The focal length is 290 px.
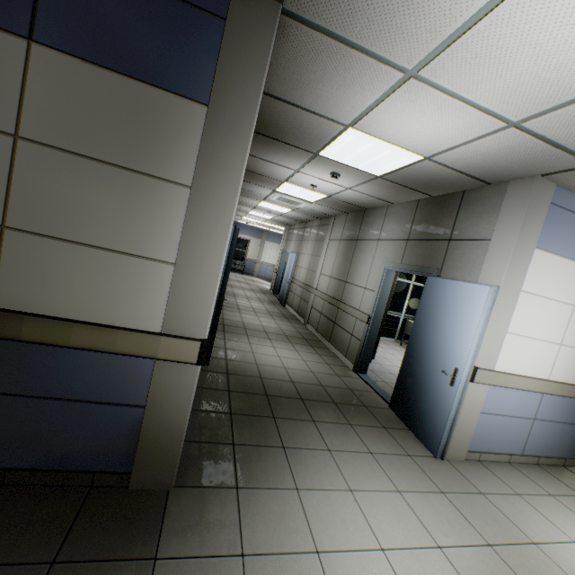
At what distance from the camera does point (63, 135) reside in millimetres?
1624

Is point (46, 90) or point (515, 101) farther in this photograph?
point (515, 101)

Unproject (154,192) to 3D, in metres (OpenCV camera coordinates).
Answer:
(-0.82, -0.59, 1.78)

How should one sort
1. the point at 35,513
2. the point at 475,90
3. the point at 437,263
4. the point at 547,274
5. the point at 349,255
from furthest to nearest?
the point at 349,255 > the point at 437,263 > the point at 547,274 > the point at 475,90 > the point at 35,513

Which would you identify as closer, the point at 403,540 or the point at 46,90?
the point at 46,90

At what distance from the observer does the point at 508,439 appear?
11.8 feet

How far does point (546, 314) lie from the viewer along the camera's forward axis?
3.41 meters

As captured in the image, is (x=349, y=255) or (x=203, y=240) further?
(x=349, y=255)

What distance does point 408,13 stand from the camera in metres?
1.59

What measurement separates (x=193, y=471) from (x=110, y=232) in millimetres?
1907

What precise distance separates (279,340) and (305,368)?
4.59 ft

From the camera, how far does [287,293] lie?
10.6 metres

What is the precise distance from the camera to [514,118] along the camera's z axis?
2229 millimetres

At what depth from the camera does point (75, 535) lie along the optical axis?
64.7 inches

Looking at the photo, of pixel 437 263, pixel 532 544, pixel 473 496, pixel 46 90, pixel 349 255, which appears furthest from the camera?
pixel 349 255

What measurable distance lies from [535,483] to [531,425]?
2.15ft

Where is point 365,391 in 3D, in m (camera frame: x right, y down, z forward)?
(1.29, 1.72, 4.76)

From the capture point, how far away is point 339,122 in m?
2.98

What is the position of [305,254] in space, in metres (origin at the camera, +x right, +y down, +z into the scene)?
(0.62, -1.16, 10.14)

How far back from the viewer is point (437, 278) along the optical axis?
389cm

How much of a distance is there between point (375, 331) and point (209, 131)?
180 inches

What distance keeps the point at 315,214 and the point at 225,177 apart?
279 inches

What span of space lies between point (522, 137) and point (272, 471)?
357 cm
